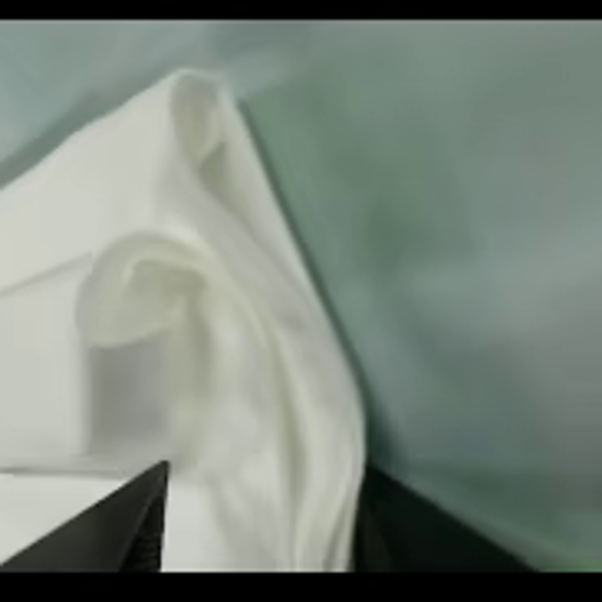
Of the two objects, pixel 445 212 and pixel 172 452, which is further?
pixel 172 452

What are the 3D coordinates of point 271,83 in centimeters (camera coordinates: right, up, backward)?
(-0.6, 4.3, -15.3)

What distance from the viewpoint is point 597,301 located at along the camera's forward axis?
0.429 feet

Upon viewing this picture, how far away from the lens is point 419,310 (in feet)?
0.507

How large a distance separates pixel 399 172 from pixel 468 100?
0.019 m

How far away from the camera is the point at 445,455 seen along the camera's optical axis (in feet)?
0.545

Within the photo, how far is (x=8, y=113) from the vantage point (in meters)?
0.213

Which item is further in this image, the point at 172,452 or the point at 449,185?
the point at 172,452

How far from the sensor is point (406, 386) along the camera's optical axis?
0.165 metres

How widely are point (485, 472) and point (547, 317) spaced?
0.041 m

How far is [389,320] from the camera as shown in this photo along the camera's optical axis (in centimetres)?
16.0

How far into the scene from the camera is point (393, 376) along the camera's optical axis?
16.6 centimetres

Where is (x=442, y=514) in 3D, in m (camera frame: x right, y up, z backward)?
(0.030, -0.045, -0.158)

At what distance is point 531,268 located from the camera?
0.445 ft

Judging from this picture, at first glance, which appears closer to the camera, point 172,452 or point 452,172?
point 452,172

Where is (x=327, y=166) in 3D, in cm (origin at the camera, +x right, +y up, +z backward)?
(0.5, 2.7, -15.3)

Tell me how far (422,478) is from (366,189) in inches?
2.70

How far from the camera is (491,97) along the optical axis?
0.418 feet

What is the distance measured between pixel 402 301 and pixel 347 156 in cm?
3.1

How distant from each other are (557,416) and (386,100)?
0.067m

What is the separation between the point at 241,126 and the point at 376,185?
34mm
